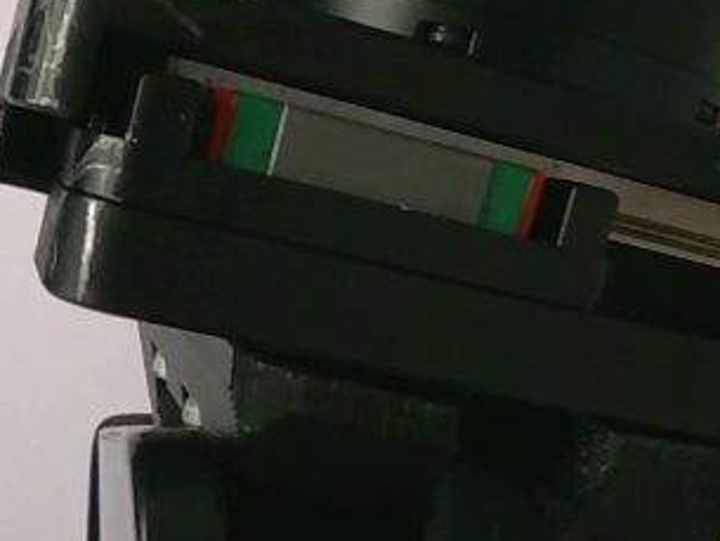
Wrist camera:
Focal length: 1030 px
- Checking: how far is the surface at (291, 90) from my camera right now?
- Roughly 8.5 centimetres
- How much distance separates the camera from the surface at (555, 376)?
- Roughly 9.4 centimetres
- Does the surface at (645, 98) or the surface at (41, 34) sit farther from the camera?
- The surface at (645, 98)
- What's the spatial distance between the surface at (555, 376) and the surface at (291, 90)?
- Roughly 3.4 centimetres
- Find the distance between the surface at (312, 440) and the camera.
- Roughly 8.8 centimetres
